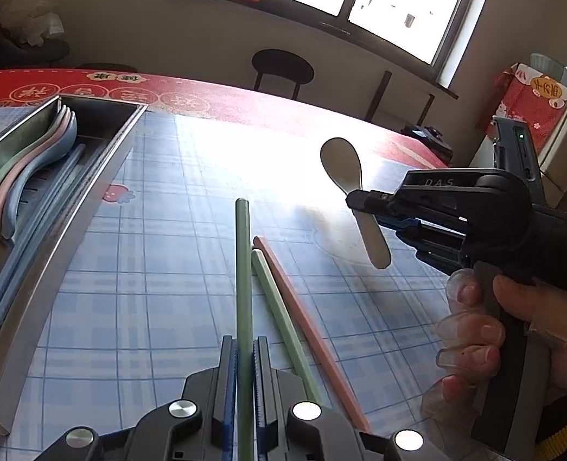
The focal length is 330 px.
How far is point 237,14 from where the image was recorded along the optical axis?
106.4 centimetres

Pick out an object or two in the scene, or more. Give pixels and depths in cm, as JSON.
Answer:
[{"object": "stool", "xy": [282, 69], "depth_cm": 119.1}, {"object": "green chopstick", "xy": [243, 267], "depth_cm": 14.4}, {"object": "white spoon", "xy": [346, 167], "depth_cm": 30.6}, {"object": "pink chopstick", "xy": [300, 311], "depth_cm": 18.8}, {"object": "red tablecloth", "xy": [191, 88], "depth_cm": 49.3}]

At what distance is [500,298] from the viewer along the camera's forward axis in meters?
0.155

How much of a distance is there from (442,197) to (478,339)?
0.278 ft

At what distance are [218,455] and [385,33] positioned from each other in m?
1.823

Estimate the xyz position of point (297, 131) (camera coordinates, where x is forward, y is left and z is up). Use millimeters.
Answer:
(475, -22, 145)

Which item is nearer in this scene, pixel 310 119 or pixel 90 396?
pixel 90 396

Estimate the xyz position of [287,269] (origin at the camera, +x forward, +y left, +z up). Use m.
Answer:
(0.223, -0.003, -0.026)

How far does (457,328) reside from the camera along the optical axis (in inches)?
6.74

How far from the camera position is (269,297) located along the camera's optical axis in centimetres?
19.2

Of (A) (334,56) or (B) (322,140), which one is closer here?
(B) (322,140)

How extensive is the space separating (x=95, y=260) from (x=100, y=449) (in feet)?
0.440

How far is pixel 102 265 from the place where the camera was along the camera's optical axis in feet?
0.550

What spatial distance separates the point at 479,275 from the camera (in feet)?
0.593

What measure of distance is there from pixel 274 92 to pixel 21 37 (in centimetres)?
96.8

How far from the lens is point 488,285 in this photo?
17.3cm

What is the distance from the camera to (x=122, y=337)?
13.9 centimetres

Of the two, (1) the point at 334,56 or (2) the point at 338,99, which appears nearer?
(1) the point at 334,56
